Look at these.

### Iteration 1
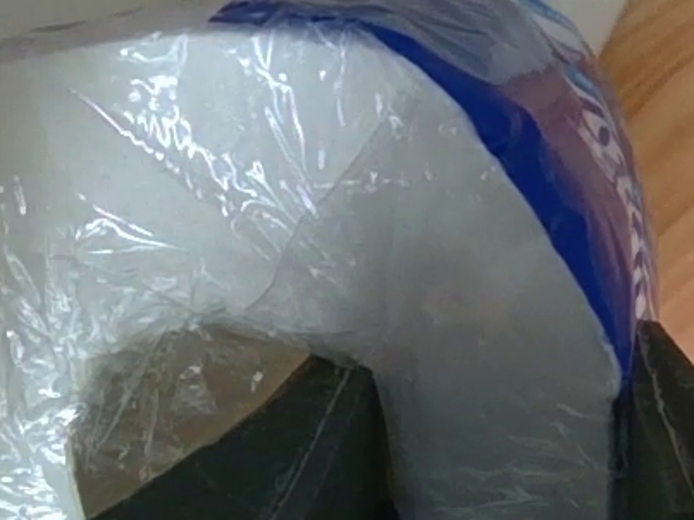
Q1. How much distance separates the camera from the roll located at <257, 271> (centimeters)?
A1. 12.1 cm

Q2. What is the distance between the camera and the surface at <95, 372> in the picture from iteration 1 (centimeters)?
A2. 13.1 cm

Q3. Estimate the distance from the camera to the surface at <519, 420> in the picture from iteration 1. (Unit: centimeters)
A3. 11.6 cm


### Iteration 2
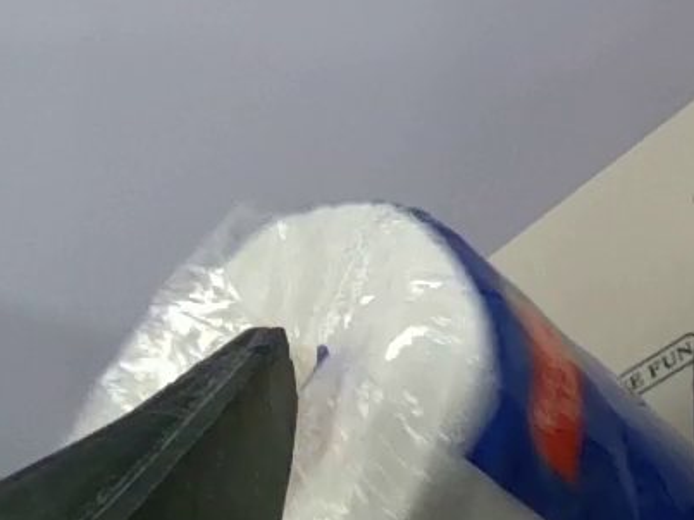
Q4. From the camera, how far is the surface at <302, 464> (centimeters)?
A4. 16.8 cm

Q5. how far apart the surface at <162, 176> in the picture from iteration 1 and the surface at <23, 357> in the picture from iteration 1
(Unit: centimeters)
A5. 2.9 cm


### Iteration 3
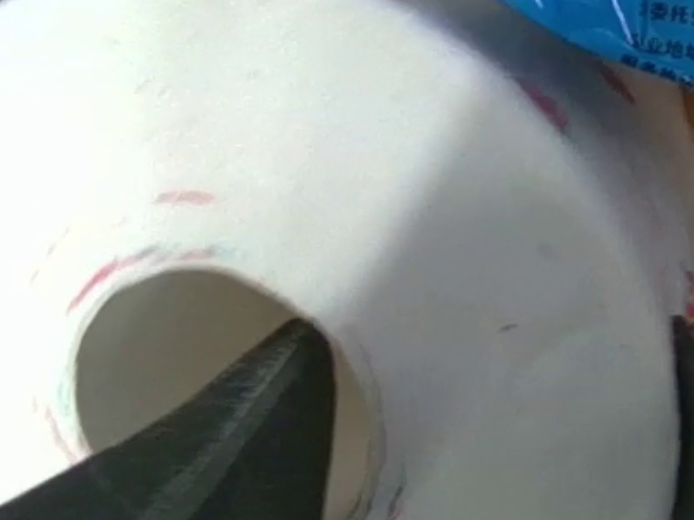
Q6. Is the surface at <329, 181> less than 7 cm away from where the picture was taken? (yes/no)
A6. no

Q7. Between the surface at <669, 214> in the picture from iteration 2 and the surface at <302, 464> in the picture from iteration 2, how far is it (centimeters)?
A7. 20.2 cm

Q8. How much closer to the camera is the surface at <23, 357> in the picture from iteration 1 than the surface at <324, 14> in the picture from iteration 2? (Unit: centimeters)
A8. 37.8 cm

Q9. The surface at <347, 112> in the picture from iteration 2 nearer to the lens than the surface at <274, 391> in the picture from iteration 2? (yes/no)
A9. no

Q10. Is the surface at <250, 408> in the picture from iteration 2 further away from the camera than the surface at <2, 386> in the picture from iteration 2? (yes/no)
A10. no

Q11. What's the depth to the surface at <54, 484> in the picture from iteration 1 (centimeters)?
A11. 13.7 cm

